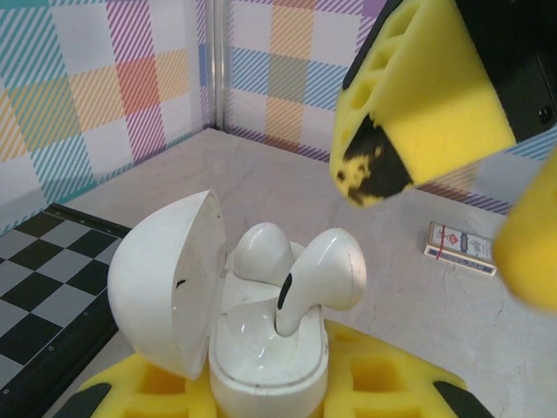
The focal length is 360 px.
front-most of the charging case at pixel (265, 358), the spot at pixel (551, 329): The charging case at pixel (265, 358).
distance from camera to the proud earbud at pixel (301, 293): 0.06 meters.
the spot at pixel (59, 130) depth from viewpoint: 0.52 meters.
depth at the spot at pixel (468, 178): 0.67 meters.
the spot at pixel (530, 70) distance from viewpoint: 0.11 meters.
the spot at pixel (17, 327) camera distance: 0.31 meters.
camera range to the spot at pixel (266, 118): 0.81 meters.
